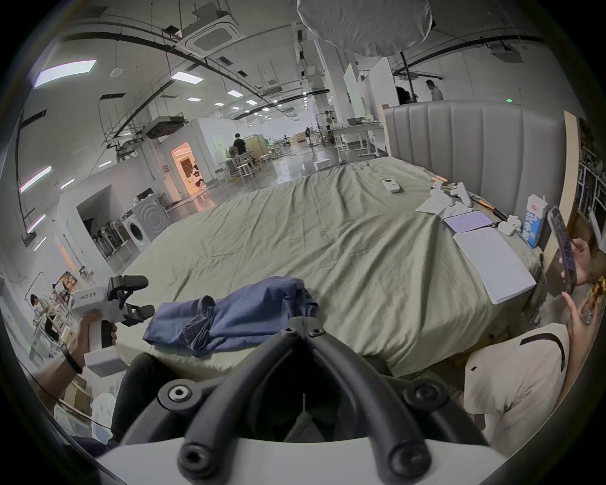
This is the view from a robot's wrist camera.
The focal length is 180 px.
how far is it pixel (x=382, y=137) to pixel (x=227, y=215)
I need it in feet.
Roughly 11.5 ft.

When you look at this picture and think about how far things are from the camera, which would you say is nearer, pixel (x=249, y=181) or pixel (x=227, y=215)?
Pixel (x=227, y=215).

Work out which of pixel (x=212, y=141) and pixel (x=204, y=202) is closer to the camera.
Pixel (x=204, y=202).

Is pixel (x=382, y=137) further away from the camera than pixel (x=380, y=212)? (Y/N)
Y.

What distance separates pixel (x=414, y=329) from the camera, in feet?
Roughly 0.7 ft.

